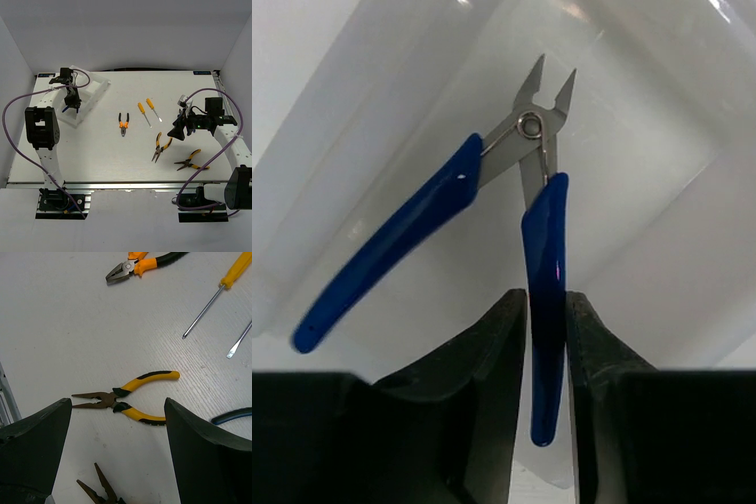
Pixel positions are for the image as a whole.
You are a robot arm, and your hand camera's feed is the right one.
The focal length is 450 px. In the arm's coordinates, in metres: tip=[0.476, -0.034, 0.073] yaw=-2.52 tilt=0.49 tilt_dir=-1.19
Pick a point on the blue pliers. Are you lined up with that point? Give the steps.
Blue pliers: at (399, 241)
Where the gripper would land: (544, 301)
Offset right in the image ≈ -0.048 m
Offset up in the image ≈ 0.019 m
Image right, in the arm's axes = (cos(yaw), sin(yaw)) = (cos(-2.52), sin(-2.52)) = (-0.813, -0.582)
Image up, in the arm's axes = (-sin(yaw), cos(yaw)) = (0.582, -0.813)
Move = offset right × image right + offset up × image up = -0.048 × (-0.813, -0.582) + 0.019 × (0.582, -0.813) = (0.050, 0.012) m
New position = tip + move = (0.476, -0.034) + (0.050, 0.012) = (0.526, -0.022) m
Length of the move = √(0.050² + 0.012²) = 0.051 m
Lined up (within 0.02 m)? 0.051 ≥ 0.02, so no
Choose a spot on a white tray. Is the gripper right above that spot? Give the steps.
White tray: at (753, 146)
Where the gripper would land: (544, 301)
Offset right in the image ≈ 0.092 m
Offset up in the image ≈ 0.041 m
Image right, in the arm's axes = (cos(yaw), sin(yaw)) = (cos(-2.52), sin(-2.52)) = (-0.813, -0.582)
Image up, in the arm's axes = (-sin(yaw), cos(yaw)) = (0.582, -0.813)
Move = offset right × image right + offset up × image up = 0.092 × (-0.813, -0.582) + 0.041 × (0.582, -0.813) = (-0.051, -0.087) m
New position = tip + move = (0.476, -0.034) + (-0.051, -0.087) = (0.425, -0.121) m
Length of the move = √((-0.051)² + (-0.087)²) = 0.101 m
Lined up (within 0.02 m)? 0.101 ≥ 0.02, so no
